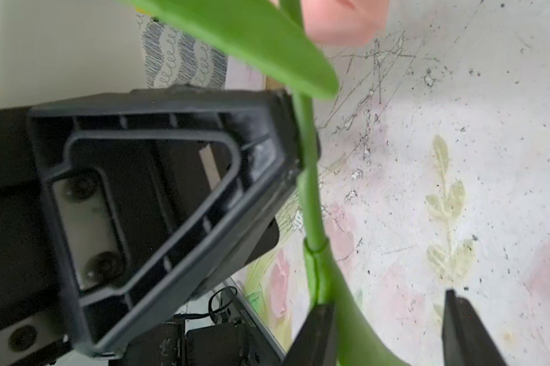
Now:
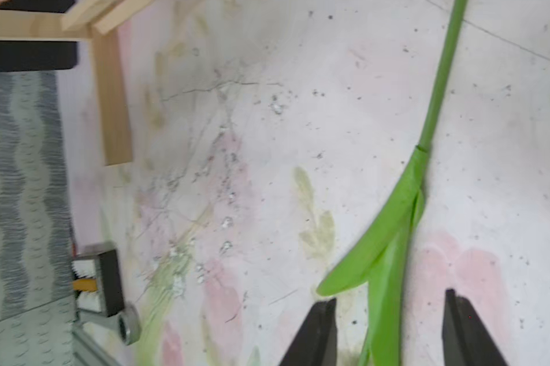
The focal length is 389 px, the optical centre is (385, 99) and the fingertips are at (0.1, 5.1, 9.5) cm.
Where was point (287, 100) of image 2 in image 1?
[441, 74]
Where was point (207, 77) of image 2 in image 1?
[366, 45]
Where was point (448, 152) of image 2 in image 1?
out of view
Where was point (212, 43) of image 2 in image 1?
[379, 16]
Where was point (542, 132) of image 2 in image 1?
out of view
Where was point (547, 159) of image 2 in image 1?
out of view
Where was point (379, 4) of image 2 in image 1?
out of view
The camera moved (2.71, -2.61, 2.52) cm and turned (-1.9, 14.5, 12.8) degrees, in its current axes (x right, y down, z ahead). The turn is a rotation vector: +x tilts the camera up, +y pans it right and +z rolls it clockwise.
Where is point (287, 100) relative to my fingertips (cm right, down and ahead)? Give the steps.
Same point in image 1: (441, 74)
Lens distortion: small
With the camera's turn undone = (441, 74) rotated by (1.9, -14.5, -12.8) degrees = (334, 60)
Disparity in x = 334 - 287 = 47 px
Pixels from centre = 334 - 385 = -51 px
Depth = (focal length * move right - pixels from centre * move ahead) / disparity = (389 * 2.71 - (-51) * 2.52) / 47 = (1054.19 - (-128.52)) / 47 = 1182.71 / 47 = 25.2 cm
Right of the camera = (x - centre x) * depth / focal length = (287 - 385) * 25.2 / 389 = -6.3 cm
Down from the camera = (y - centre y) * depth / focal length = (100 - 99) * 25.2 / 389 = 0.1 cm
From the fingertips = (right, down, depth) - fingertips = (-6.3, 0.1, 25.2) - (0.1, 5.1, 9.5) = (-6.4, -5.0, 15.7) cm
Would closing now pinch that exact spot? no
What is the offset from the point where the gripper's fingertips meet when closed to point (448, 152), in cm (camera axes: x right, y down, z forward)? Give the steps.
Same point in image 1: out of view, so can't triangulate
Estimated depth ~ 17.4 cm
Right of the camera ~ 2.8 cm
Down from the camera ~ 2.2 cm
From the fingertips = (right, down, depth) - fingertips = (2.8, 2.2, 17.4) - (0.1, 5.1, 9.5) = (2.7, -2.9, 7.9) cm
Would closing now pinch that exact spot? no
